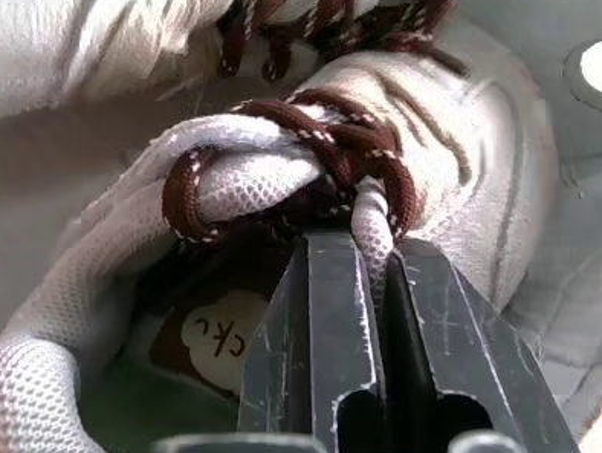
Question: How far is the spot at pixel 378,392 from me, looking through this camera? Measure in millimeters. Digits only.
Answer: 62

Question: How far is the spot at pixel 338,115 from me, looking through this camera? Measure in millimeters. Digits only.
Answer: 99

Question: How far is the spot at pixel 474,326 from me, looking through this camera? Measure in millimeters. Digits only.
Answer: 70

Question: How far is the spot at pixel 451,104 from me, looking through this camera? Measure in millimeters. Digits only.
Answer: 113

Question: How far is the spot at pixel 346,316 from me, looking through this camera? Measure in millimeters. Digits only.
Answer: 70

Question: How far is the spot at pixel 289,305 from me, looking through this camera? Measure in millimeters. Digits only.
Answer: 77

